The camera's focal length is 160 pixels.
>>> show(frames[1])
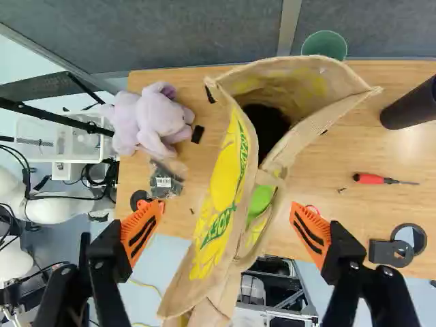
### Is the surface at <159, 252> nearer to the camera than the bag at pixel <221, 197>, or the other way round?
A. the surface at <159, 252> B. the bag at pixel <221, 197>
B.

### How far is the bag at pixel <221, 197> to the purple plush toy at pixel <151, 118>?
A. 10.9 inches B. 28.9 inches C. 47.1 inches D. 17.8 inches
A.

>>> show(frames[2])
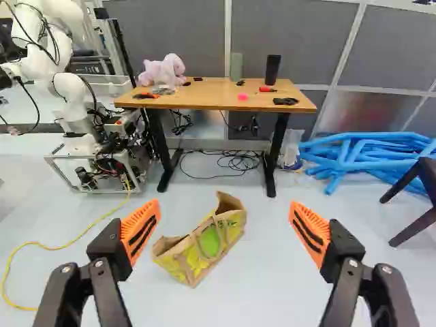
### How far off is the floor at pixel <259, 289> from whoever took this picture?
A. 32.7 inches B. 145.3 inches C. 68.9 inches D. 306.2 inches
A.

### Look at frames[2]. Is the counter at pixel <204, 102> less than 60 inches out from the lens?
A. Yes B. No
A.

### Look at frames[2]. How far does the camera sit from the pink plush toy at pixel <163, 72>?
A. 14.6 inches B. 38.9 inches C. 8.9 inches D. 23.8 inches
B.

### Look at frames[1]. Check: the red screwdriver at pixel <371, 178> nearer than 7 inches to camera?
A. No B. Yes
A.

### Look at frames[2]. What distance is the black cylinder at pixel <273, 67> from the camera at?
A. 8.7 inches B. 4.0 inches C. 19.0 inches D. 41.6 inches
D.

